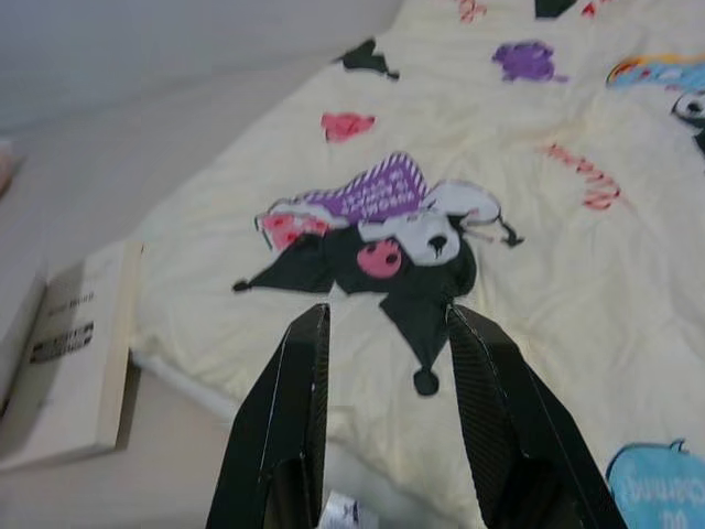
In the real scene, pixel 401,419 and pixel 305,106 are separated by 17.5 inches, point to point.
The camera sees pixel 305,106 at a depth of 23.7 inches.
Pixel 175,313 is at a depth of 15.1 inches.
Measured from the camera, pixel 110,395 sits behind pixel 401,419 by 3.4 inches.
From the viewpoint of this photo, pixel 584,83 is 23.7 inches away.
